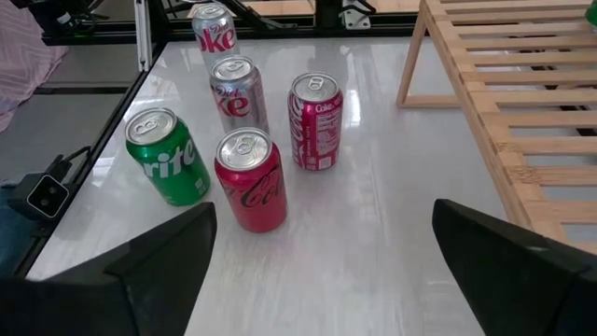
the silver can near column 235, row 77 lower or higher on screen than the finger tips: higher
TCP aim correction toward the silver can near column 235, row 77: 3 inches left and 1 inch up
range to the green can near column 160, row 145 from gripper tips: 10 inches
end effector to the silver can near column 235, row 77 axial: 11 inches
